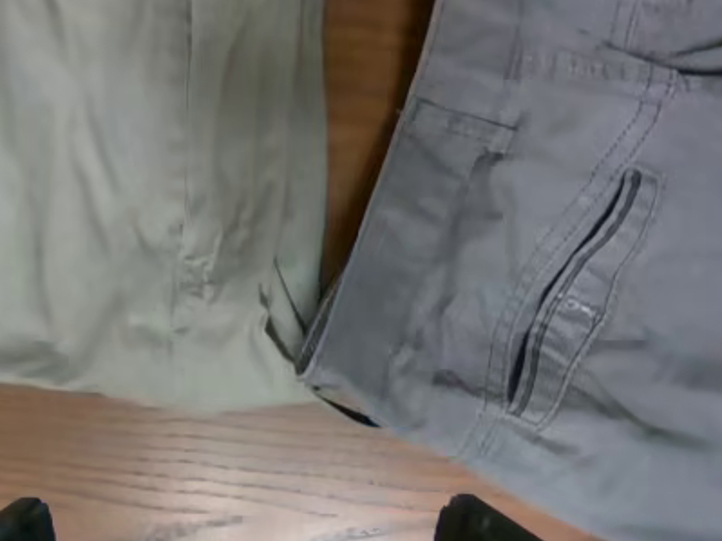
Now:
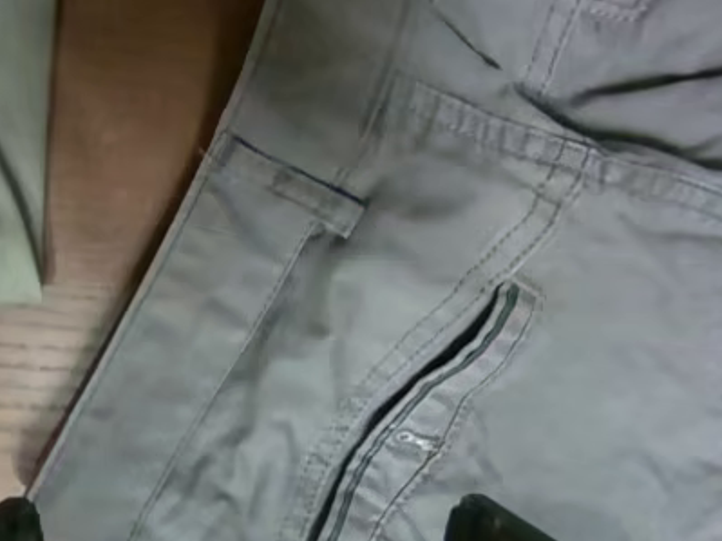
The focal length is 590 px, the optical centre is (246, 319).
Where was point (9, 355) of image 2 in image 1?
[291, 438]
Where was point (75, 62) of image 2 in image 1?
[333, 255]
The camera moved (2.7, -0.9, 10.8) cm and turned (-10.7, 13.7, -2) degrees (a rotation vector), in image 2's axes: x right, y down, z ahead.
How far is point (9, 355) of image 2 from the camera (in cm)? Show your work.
In image 1: (291, 438)
Lens distortion: small
With the camera's turn undone = (291, 438) rotated by (10.7, -13.7, 2) degrees = (147, 325)
Shift in x = 147 - 9 = 138 px
Pixels from centre = 147 - 246 = -99 px
Depth = (focal length * move right - pixels from centre * move ahead) / shift = (590 * 2.7 - (-99) * 10.8) / 138 = (1593 - (-1069.2)) / 138 = 2662.2 / 138 = 19.3 cm
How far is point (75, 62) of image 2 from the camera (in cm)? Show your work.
In image 1: (333, 255)
Lens distortion: small
With the camera's turn undone = (333, 255) rotated by (10.7, -13.7, 2) degrees = (196, 141)
Shift in x = 196 - 75 = 121 px
Pixels from centre = 196 - 246 = -50 px
Depth = (focal length * move right - pixels from centre * move ahead) / shift = (590 * 2.7 - (-50) * 10.8) / 121 = (1593 - (-540)) / 121 = 2133 / 121 = 17.6 cm
